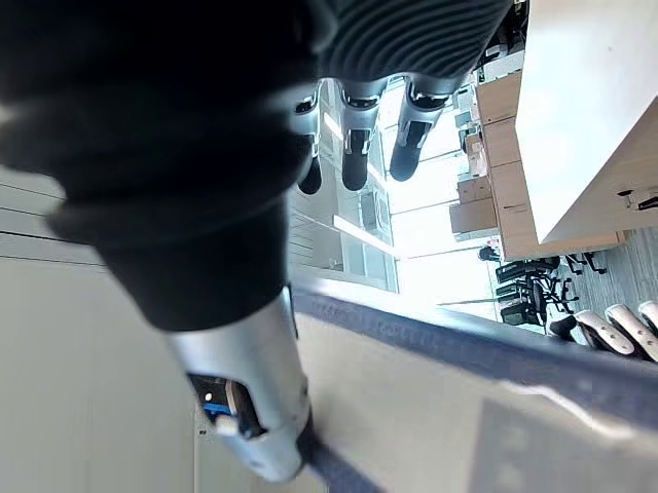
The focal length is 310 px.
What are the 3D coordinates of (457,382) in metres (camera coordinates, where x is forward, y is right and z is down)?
(0.132, 0.058, 0.052)

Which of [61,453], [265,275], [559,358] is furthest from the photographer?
[61,453]

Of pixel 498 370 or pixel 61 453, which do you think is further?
pixel 61 453

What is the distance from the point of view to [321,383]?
0.14m

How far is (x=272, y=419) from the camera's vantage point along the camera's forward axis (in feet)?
0.30

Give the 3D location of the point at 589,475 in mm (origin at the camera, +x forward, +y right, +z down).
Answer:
(103, 91, 73)

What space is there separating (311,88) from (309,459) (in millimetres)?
148

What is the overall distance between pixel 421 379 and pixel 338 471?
58mm

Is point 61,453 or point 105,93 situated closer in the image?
point 105,93

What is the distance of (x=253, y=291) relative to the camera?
7.8 centimetres

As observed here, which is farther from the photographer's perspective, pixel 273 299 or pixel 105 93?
pixel 273 299

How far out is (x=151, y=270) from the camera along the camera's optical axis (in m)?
0.06

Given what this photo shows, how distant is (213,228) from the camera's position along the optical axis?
6.4 cm

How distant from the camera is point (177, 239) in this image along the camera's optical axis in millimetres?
62

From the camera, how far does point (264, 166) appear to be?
0.204 ft

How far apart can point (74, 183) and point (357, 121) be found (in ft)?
0.41

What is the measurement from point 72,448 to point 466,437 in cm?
164.9

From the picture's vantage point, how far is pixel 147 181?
0.05 m

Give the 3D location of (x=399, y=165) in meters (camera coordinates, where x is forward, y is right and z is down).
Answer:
(0.159, 0.041, -0.047)

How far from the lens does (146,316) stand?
76 millimetres

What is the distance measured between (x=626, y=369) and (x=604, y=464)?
3.8 cm

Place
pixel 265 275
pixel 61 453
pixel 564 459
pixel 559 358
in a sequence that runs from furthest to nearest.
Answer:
1. pixel 61 453
2. pixel 559 358
3. pixel 564 459
4. pixel 265 275

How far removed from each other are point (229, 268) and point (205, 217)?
0.01m
